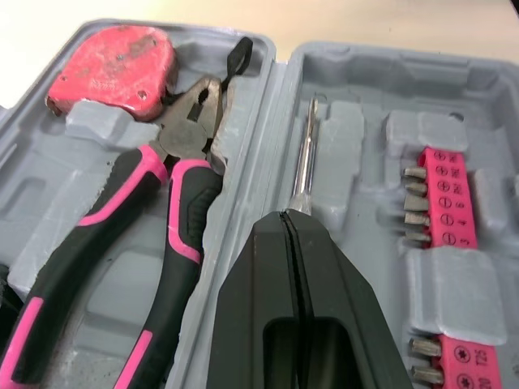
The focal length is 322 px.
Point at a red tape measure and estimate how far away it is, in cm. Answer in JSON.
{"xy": [113, 73], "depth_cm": 16.3}
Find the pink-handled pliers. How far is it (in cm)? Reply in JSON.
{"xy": [139, 204], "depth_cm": 12.8}
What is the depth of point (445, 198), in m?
0.121
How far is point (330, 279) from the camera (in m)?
0.064
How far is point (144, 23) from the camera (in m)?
0.181
